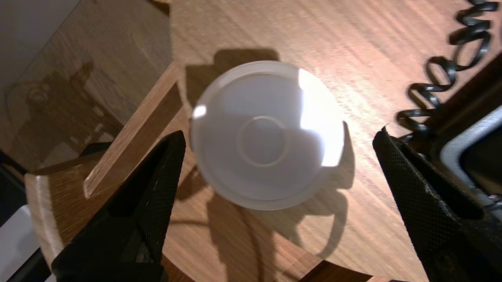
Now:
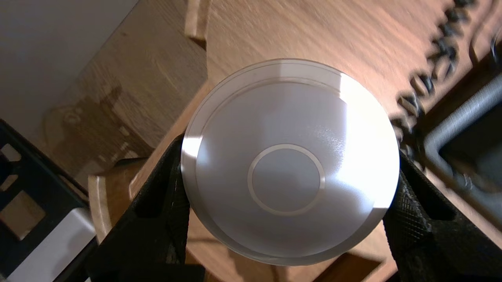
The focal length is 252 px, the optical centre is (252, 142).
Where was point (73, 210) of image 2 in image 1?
[23, 207]
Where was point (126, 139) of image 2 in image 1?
[100, 120]
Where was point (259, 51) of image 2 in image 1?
[238, 23]
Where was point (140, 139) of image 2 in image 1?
[116, 120]
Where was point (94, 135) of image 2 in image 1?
[64, 115]
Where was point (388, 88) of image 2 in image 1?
[397, 76]
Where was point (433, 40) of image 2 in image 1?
[459, 17]
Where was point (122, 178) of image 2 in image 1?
[73, 175]
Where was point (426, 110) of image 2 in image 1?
[442, 106]
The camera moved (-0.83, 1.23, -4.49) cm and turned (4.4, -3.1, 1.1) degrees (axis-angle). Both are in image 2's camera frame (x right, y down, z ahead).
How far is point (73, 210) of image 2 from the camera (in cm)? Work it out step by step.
Match in image 1: (23, 207)
Lens distortion: small
With the camera's turn undone = (23, 207) rotated by (-4.4, 3.1, -1.1) degrees = (43, 229)
Parallax in x = 43 - 73 = -30 px
Pixels from centre = 43 - 252 = -209 px
Depth = (focal length × move right - pixels from centre × move ahead) / parallax = (252 × (-0.83) - (-209) × (-4.49)) / (-30) = (-209.16 - 938.41) / (-30) = -1147.57 / (-30) = 38.3 cm
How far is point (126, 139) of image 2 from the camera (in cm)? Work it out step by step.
Match in image 1: (100, 120)
Lens distortion: small
With the camera's turn undone = (100, 120) rotated by (-4.4, 3.1, -1.1) degrees = (118, 142)
Parallax in x = 118 - 126 = -8 px, too small to triangulate
Estimated depth ≈ 95.3 cm
